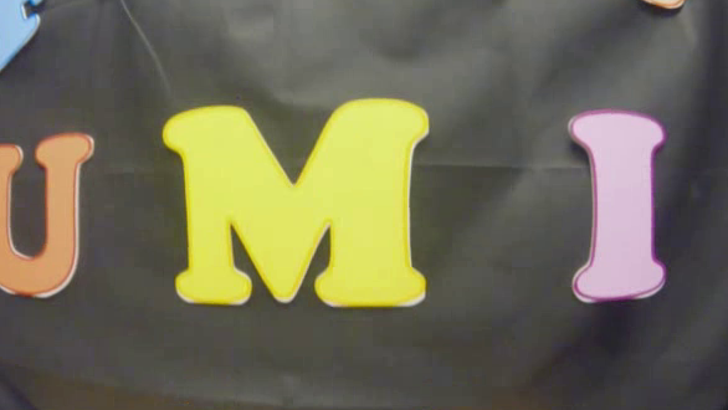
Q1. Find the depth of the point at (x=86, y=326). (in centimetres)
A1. I'd say 49.9 cm.

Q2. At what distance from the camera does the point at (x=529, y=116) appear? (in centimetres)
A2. It's about 50.7 cm away.

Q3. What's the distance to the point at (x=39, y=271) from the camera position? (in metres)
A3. It's about 0.487 m away.

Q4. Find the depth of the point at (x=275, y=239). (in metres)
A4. Its depth is about 0.513 m.

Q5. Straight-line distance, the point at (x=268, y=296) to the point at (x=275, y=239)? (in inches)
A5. Just about 3.6 in.

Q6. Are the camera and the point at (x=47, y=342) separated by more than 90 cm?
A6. No

